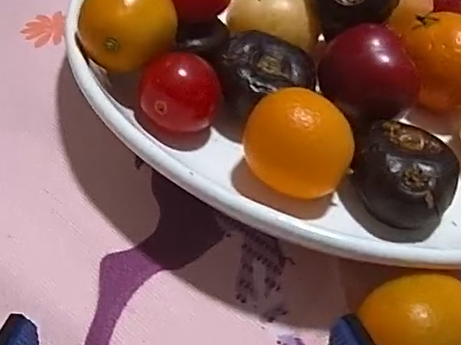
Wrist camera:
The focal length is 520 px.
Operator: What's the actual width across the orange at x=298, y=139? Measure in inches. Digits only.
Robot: 1.5
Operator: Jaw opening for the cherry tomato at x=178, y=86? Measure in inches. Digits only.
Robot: 1.2
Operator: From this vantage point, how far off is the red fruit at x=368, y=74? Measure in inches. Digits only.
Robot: 7.1
